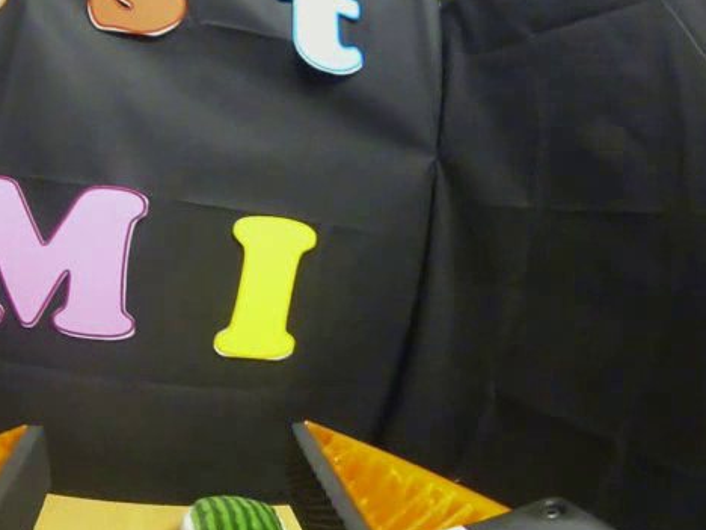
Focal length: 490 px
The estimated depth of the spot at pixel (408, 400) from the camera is 1078 millimetres.
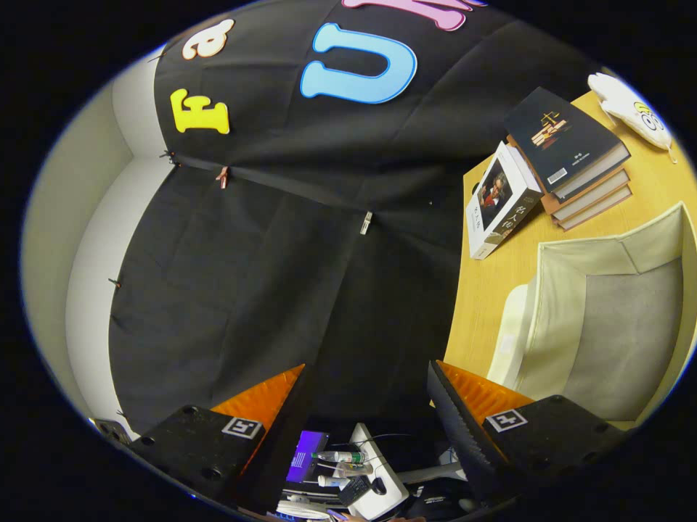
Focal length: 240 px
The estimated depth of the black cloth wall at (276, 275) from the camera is 879 millimetres.
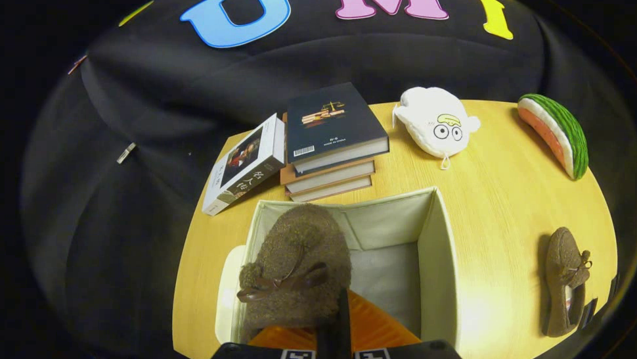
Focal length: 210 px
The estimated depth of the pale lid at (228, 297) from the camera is 349 millimetres.
